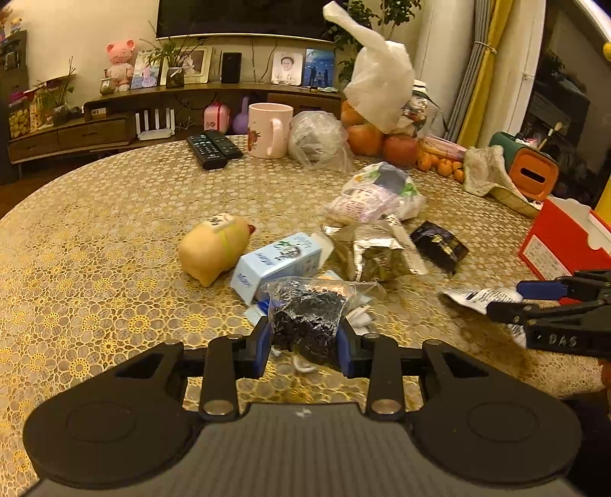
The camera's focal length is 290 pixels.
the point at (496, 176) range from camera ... 561 mm
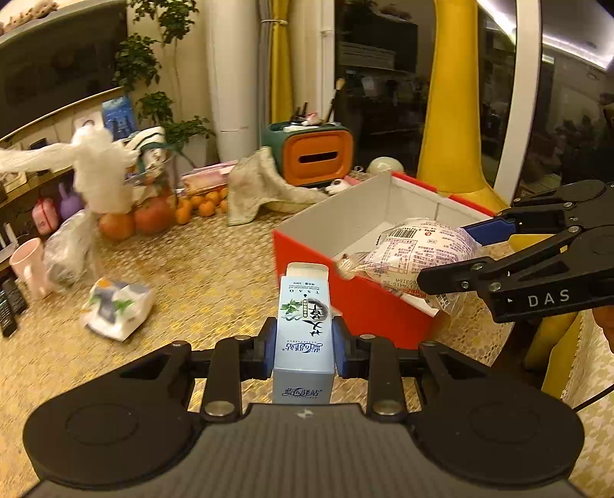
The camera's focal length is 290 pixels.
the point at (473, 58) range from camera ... 476 mm
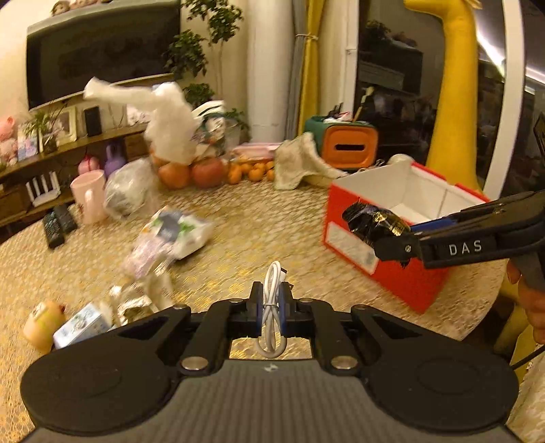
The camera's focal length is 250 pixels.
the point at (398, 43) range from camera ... 1690 mm
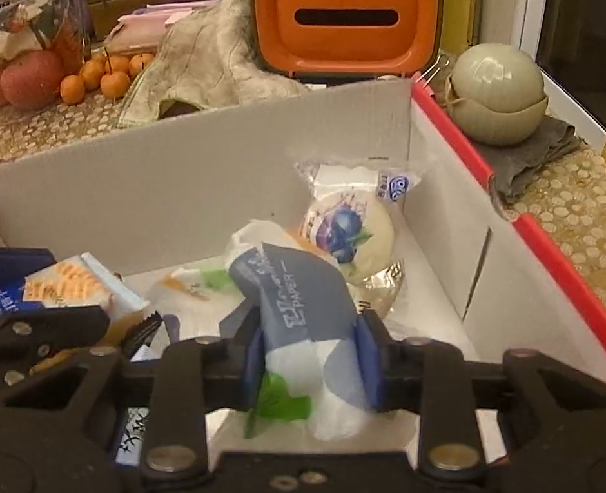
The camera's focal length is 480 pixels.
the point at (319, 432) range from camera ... 105 mm
